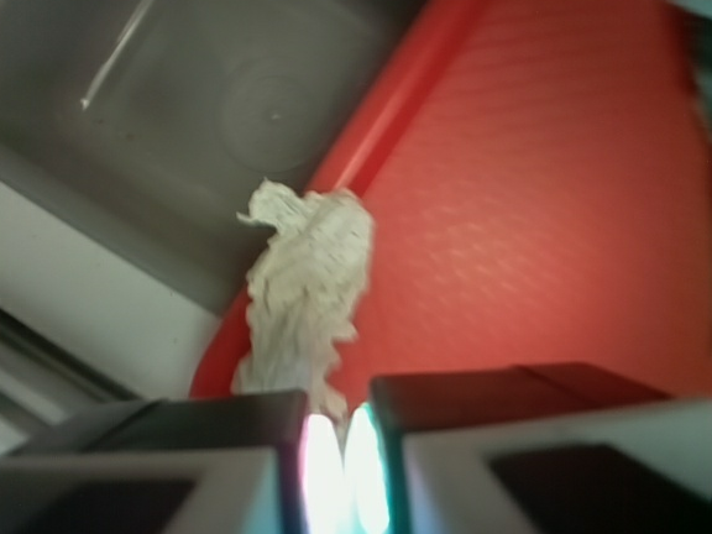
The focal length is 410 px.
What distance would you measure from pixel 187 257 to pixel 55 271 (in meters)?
0.055

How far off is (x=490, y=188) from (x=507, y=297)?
4.0cm

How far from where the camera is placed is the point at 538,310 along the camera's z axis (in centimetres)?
14.9

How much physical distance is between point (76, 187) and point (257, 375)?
0.105 metres

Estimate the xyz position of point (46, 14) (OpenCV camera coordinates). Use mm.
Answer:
(-128, -106, 153)

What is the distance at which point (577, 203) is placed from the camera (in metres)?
0.148

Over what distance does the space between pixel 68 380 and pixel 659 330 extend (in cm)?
23.1

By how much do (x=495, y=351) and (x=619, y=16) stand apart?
133 millimetres

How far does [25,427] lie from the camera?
0.485ft

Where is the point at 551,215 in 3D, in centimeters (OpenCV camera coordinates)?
(7.1, -1.9, 14.8)

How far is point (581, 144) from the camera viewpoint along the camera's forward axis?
0.147m

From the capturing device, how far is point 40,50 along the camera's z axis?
15.3 centimetres

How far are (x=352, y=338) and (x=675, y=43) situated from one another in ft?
0.540

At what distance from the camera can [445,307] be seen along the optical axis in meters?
0.149

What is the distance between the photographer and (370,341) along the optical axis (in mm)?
148

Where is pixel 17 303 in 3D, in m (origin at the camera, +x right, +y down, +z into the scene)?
(-0.136, 0.014, 0.152)

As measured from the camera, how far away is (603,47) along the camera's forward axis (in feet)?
0.475

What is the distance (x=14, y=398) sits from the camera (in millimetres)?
148
